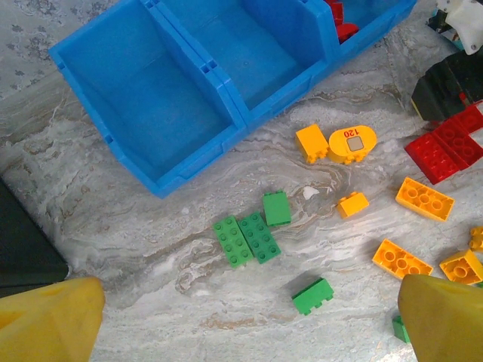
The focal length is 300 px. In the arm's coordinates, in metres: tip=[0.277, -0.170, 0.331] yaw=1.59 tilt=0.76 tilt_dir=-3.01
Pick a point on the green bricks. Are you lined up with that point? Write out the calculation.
Green bricks: pixel (248, 240)
Spot straight below the gripper: (276, 280)
Error right in the image: about -0.034 m
Error up in the image: about 0.052 m
Image right, in the arm's axes = (cos(yaw), sin(yaw)) = (cos(1.59), sin(1.59)) = (-0.019, 1.000)
Image up, in the arm's axes = (-sin(yaw), cos(yaw)) = (-1.000, -0.019)
Move = error right * image right + error up * image up = -0.034 * (-0.019, 1.000) + 0.052 * (-1.000, -0.019) = (-0.051, -0.035) m
Goal = tip + move = (0.277, -0.170) + (-0.051, -0.035) = (0.226, -0.205) m
Length of the move = sqrt((-0.051)^2 + (-0.035)^2) = 0.062 m
Lined up (within 0.02 m)? 0.062 >= 0.02, so no
